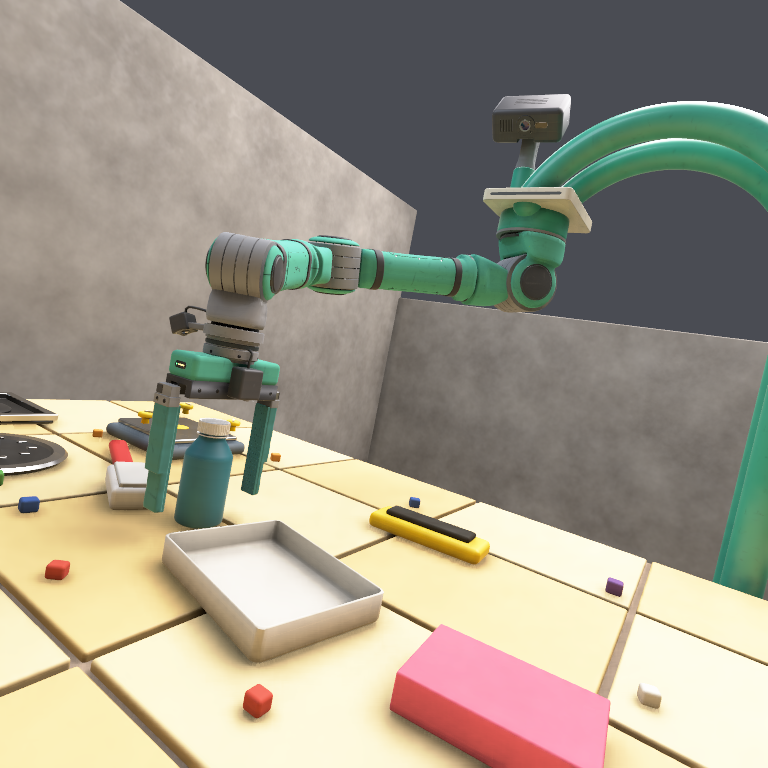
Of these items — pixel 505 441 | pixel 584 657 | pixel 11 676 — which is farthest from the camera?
pixel 505 441

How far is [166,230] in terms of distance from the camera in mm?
1631

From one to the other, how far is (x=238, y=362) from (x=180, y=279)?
50.68 inches

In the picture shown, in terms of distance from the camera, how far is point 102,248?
147.8cm

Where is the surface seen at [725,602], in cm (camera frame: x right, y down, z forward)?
(48.0, 30.7, 70.3)

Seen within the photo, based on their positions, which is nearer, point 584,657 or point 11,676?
point 11,676

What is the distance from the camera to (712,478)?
2.020 metres

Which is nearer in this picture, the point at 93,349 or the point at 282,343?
the point at 93,349

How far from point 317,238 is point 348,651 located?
705mm

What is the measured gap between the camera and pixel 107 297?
4.978 ft

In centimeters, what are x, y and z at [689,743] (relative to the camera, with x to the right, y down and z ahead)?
(23.9, 28.1, 39.1)

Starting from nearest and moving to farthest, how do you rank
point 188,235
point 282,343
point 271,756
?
point 271,756 → point 188,235 → point 282,343

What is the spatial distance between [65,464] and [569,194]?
3.255 ft

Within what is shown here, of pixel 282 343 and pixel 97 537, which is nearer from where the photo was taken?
pixel 97 537

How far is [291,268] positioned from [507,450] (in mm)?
1991

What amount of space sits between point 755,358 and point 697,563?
2.795 ft

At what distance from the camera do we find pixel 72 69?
1328 millimetres

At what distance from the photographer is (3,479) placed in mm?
624

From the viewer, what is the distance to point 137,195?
1532mm

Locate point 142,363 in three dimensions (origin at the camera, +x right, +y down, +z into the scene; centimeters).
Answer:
(-79.6, -6.8, 165.2)

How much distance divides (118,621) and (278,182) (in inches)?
73.39

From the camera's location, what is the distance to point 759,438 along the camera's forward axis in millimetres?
812

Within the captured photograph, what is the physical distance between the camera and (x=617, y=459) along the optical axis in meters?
2.210
